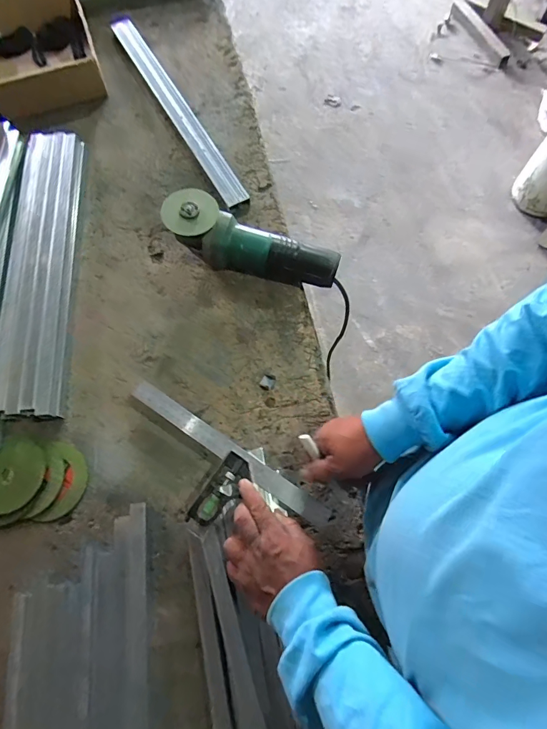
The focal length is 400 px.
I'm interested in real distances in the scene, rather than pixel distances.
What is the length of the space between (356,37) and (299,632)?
7.718 ft

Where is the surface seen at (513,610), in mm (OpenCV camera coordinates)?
(138, 141, 228)

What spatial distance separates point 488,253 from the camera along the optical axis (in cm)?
147.8

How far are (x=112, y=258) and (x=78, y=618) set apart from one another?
0.520m

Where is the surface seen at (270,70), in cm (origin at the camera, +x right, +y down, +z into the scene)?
(-1.3, -135.2, 182.4)

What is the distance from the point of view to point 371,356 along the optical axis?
135.1 centimetres

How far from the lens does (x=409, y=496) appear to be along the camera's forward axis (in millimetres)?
359

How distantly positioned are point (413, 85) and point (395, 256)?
0.924 meters

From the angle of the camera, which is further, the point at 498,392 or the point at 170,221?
the point at 170,221

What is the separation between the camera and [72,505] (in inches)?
21.19

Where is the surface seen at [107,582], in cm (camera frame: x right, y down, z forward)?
(-20.5, 26.9, 48.9)

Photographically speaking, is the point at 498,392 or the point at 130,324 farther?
the point at 130,324

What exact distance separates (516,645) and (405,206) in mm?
1586

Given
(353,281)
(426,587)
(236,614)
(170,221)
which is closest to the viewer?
(426,587)

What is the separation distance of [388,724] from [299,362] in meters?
0.409

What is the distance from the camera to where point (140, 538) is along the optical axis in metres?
0.503

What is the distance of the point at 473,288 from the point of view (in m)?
1.410

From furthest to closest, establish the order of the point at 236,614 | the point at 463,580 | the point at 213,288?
the point at 213,288 → the point at 236,614 → the point at 463,580

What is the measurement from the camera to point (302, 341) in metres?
0.610

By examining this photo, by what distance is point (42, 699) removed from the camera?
447mm

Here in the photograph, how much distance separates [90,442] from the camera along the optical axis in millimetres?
566

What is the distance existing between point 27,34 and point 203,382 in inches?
34.26

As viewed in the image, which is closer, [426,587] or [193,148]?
[426,587]
